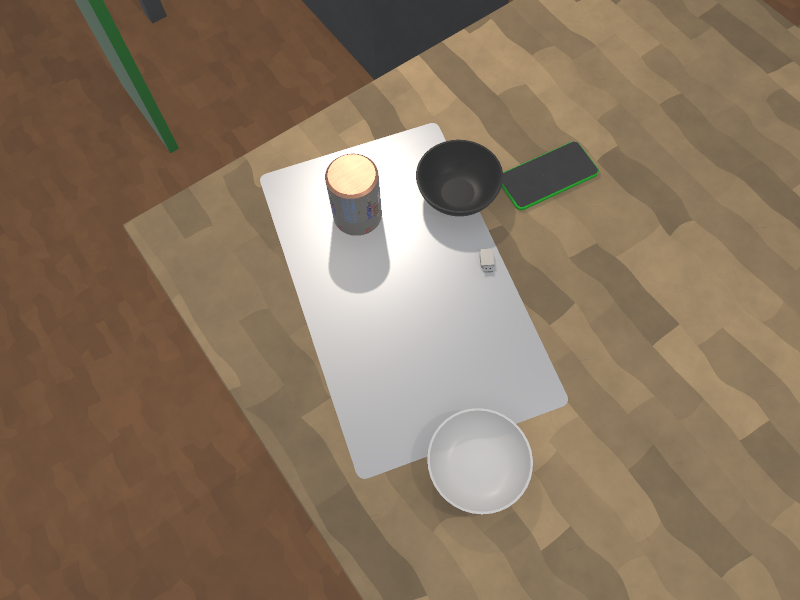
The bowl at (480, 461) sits 0.89 metres from the camera.
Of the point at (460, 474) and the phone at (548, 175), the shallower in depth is the point at (460, 474).
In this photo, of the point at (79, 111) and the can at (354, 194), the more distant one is the point at (79, 111).
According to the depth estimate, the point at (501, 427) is 0.90 metres from the camera.
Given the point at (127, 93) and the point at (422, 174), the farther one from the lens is the point at (127, 93).
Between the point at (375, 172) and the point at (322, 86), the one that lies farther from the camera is the point at (322, 86).
